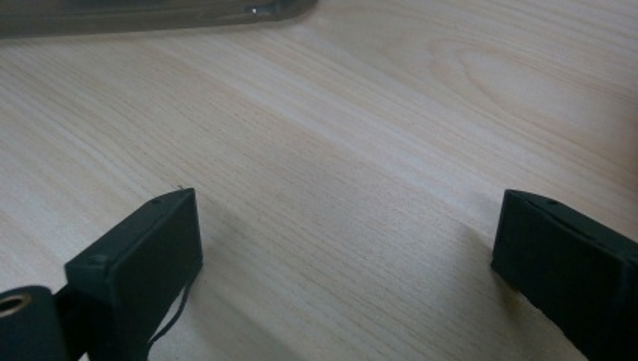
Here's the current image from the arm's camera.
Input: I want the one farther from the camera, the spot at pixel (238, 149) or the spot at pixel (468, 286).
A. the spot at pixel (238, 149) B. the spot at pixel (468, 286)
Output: A
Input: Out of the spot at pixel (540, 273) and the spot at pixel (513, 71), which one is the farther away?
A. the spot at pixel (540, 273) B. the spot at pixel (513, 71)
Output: B
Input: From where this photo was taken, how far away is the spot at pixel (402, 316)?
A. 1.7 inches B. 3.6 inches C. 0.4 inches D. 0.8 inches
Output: B
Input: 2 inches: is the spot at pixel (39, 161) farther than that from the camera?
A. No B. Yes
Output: B
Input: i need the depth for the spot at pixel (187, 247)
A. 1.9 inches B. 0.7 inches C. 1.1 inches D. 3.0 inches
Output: D
